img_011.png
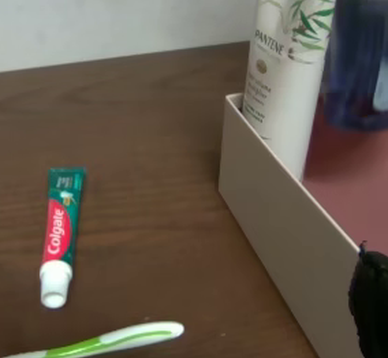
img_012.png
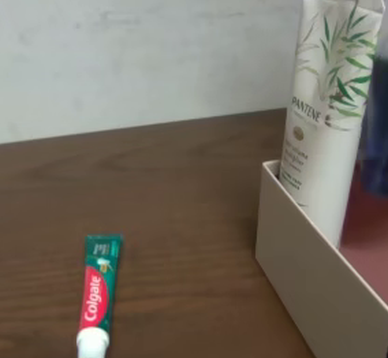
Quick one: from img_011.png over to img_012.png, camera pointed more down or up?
Up.

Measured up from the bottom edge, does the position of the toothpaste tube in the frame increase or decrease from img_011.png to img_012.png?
Decrease.

